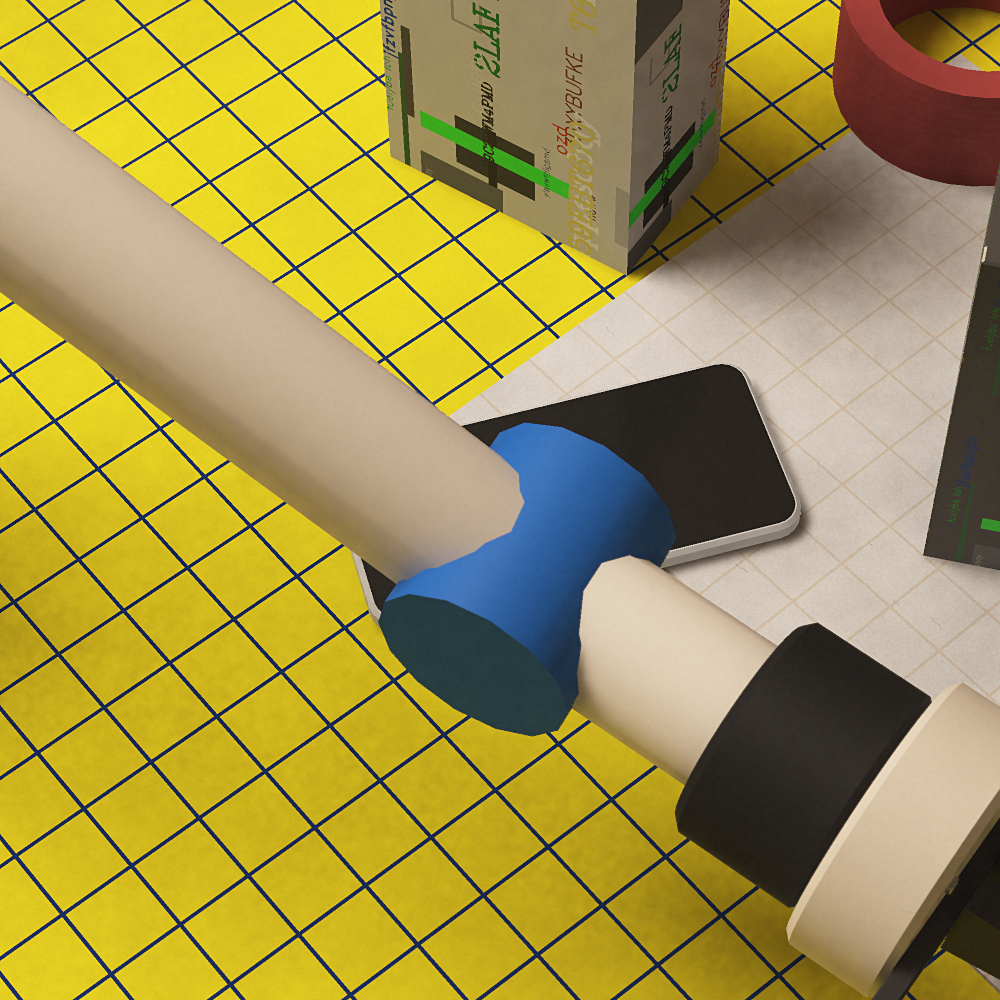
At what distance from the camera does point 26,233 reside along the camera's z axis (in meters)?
0.728

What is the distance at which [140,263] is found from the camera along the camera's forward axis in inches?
28.94

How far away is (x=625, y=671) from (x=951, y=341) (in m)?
0.301

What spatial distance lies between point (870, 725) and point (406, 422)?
14.4cm

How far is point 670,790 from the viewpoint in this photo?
0.922 meters

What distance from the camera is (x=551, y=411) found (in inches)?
39.06

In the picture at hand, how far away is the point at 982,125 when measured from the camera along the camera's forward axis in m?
1.027

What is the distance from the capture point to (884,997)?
2.392 ft

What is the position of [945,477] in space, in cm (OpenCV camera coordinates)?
(14.3, -0.7, 92.7)

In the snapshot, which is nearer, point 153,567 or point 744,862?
point 744,862

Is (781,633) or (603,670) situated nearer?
(603,670)

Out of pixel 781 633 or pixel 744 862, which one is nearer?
pixel 744 862

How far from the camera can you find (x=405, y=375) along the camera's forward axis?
1.014m

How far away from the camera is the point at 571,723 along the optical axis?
93.6 cm

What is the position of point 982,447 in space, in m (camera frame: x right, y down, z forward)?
(0.152, -0.016, 0.909)

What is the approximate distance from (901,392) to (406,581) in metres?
0.290

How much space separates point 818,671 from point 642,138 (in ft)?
0.951

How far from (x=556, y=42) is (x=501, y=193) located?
3.78 inches

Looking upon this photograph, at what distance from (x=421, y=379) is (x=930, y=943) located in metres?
0.343

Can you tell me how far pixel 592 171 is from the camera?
100.2cm

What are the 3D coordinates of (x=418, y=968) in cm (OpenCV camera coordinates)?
(-2.5, 14.4, 88.9)
